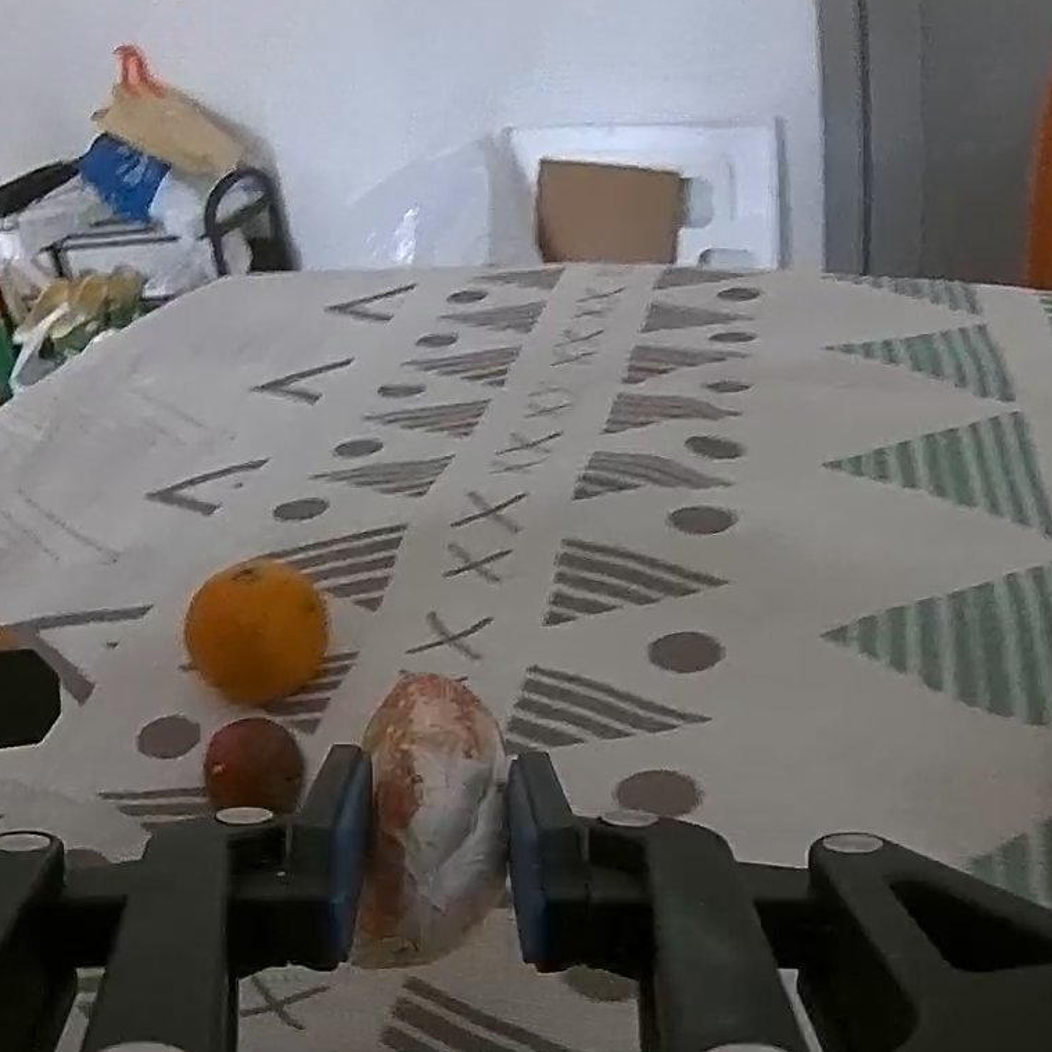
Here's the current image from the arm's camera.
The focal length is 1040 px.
Let me know whether the big orange at pixel (259,631) exceeds 9 cm in width. Yes or no?

No

distance from camera to the big orange at pixel (259,631)? Tell me briefly.

The depth of the big orange at pixel (259,631) is 25.5 cm.

